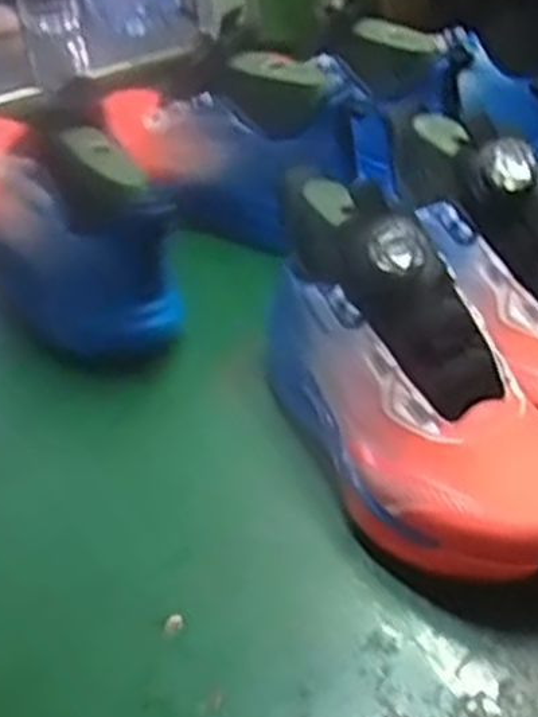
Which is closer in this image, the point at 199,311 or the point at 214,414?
the point at 214,414

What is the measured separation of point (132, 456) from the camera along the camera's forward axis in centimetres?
60.8

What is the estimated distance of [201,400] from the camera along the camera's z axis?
65.5cm

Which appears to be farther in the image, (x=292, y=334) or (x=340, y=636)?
(x=292, y=334)

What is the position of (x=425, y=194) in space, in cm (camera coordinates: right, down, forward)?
(10.0, -10.3, 63.5)

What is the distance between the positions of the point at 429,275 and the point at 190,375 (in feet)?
0.750

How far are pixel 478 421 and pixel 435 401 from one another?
24mm

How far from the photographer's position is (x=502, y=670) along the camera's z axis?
1.464 ft

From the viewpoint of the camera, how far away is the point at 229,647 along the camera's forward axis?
1.558 feet

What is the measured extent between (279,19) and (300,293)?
1.874ft

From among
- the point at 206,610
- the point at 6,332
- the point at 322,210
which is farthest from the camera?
the point at 6,332

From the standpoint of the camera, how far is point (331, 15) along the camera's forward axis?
0.785 metres

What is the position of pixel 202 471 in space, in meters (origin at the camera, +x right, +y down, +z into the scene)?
(-0.040, 0.068, 0.586)

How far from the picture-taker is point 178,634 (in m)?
0.485

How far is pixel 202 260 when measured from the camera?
2.521ft

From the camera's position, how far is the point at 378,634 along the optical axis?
0.468 m

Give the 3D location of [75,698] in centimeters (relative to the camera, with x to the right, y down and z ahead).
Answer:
(-9.1, 16.0, 45.5)

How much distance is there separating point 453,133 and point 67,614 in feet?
1.189

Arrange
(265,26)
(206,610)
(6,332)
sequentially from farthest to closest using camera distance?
(265,26) → (6,332) → (206,610)

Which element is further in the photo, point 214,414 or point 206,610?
point 214,414

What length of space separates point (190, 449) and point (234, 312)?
0.515ft

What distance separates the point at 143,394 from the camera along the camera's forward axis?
0.669 meters

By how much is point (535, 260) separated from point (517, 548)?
0.603 feet
